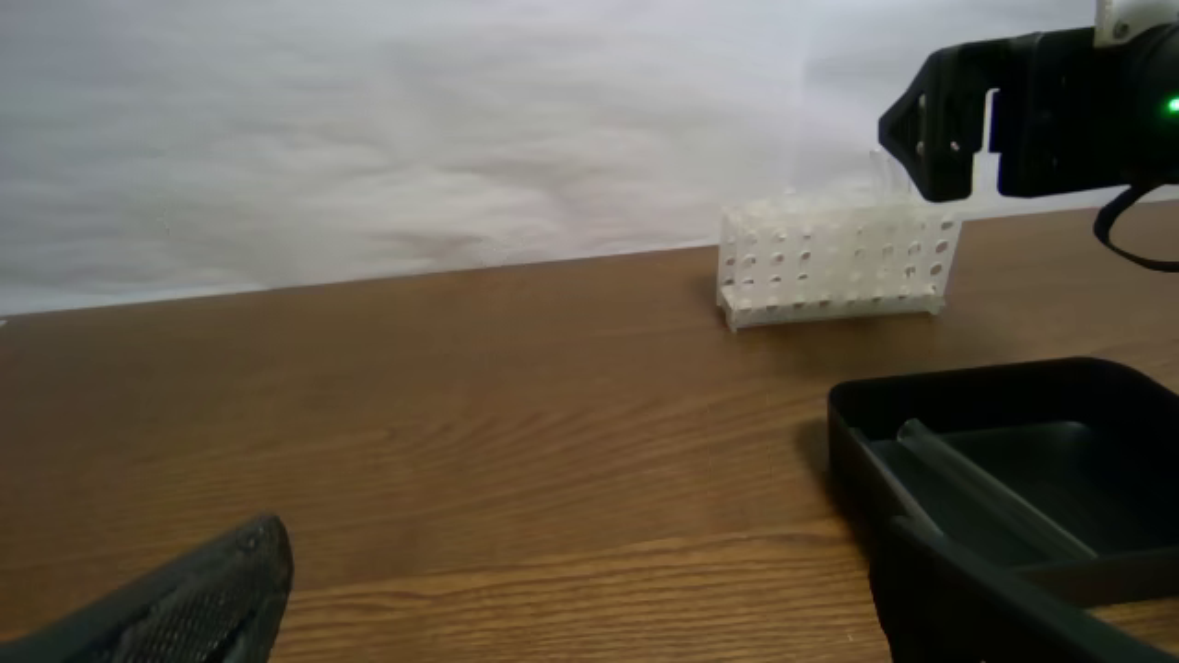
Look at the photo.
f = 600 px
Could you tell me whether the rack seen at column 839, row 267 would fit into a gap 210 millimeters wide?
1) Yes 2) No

1)

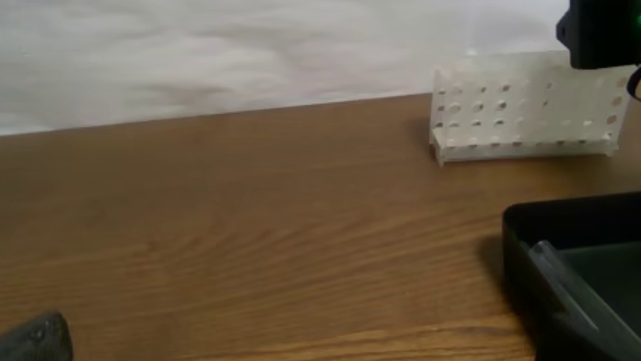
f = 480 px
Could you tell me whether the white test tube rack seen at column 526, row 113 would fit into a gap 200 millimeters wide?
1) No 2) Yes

2)

